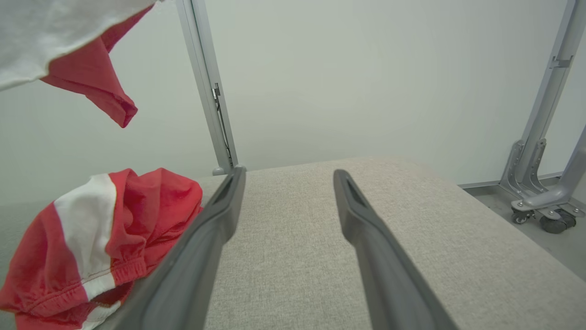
Q: Between the surface at column 146, row 104 and the surface at column 304, row 107, what's the distance? Answer in m.
A: Straight-line distance, the surface at column 146, row 104 to the surface at column 304, row 107: 0.44 m.
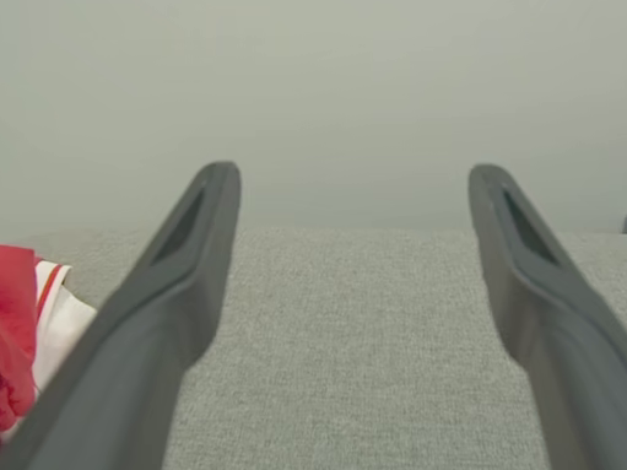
Q: Between the surface at column 507, row 390 and the surface at column 604, row 378, what's the distance? Answer in m.
A: Straight-line distance, the surface at column 507, row 390 to the surface at column 604, row 378: 0.24 m.
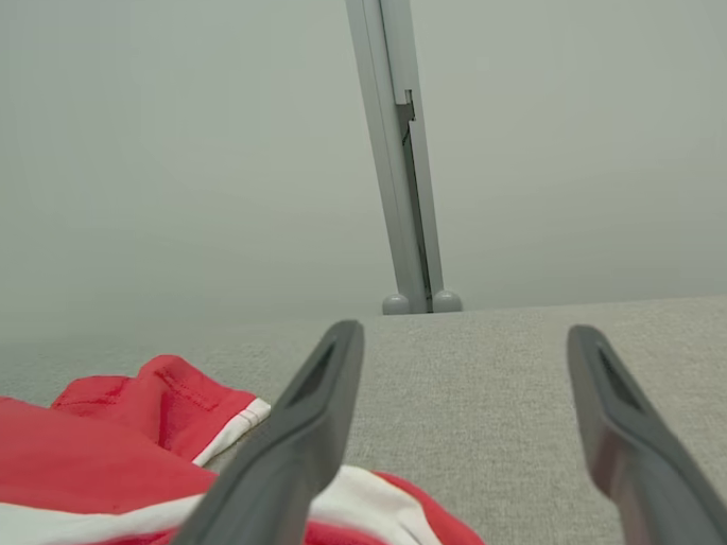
Q: Between the surface at column 161, row 214 and the surface at column 593, row 375, what's the distance? Answer in m.
A: Straight-line distance, the surface at column 161, row 214 to the surface at column 593, row 375: 0.72 m.
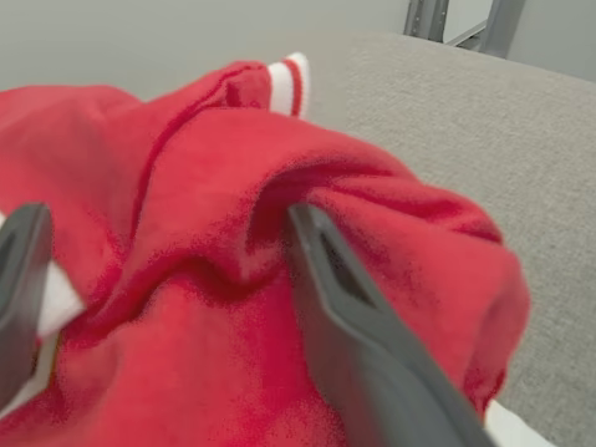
Q: Between the surface at column 563, row 117 and the surface at column 341, row 8, what's the distance? Answer in m.
A: Straight-line distance, the surface at column 563, row 117 to the surface at column 341, row 8: 0.63 m.
